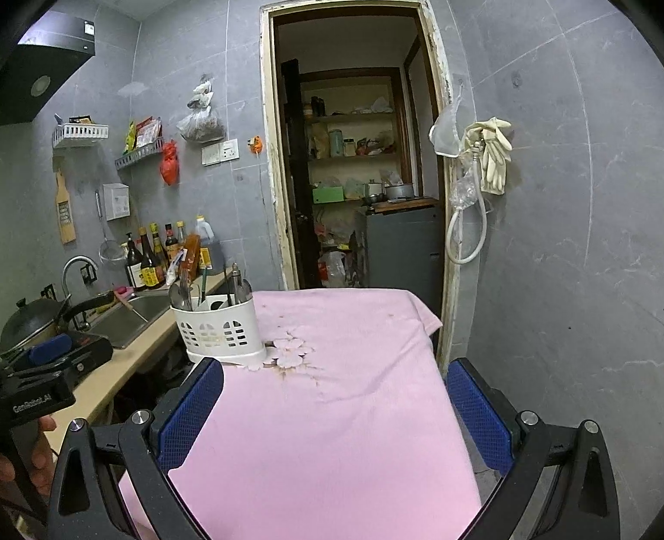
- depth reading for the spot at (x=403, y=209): 54.3 in
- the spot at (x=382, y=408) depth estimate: 13.9 in
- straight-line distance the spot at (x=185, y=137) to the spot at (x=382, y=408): 44.1 in
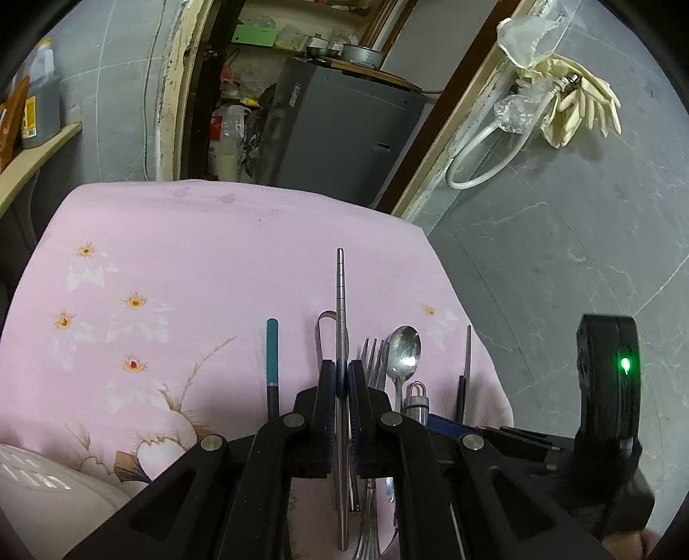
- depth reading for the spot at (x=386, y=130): 35.0 in
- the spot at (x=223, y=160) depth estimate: 48.2 in
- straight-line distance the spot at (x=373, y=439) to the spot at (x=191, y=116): 29.4 in
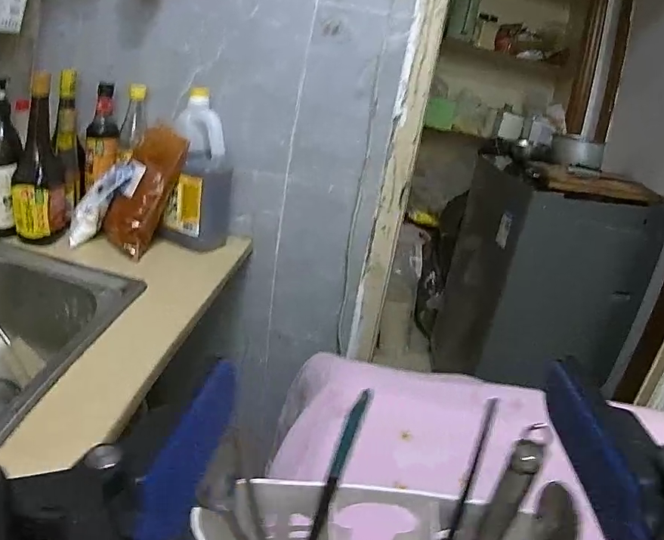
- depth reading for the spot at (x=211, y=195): 28.0 in
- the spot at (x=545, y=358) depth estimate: 49.7 in
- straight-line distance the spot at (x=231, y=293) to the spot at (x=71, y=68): 21.3 in
